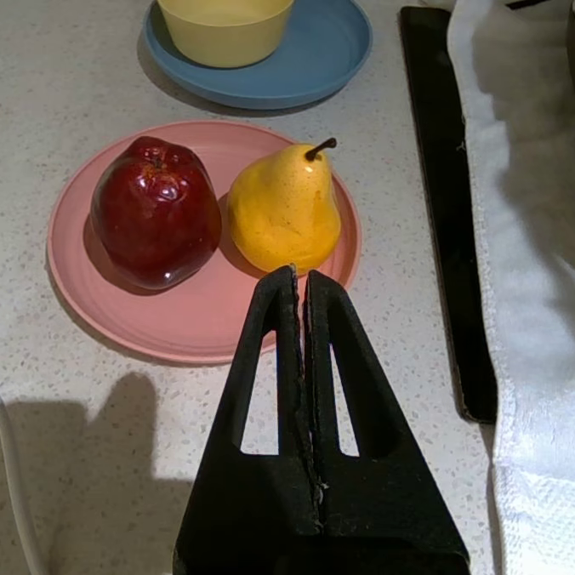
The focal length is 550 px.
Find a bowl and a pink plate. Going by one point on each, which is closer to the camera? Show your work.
Bowl: at (224, 31), depth ≈ 43.7 cm
Pink plate: at (179, 324), depth ≈ 33.1 cm
Depths: 33.1 < 43.7
Closer to the camera: pink plate
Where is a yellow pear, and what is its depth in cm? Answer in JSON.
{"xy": [281, 201], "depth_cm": 30.6}
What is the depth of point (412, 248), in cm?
38.9
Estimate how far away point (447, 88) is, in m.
0.48
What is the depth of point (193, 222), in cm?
29.7
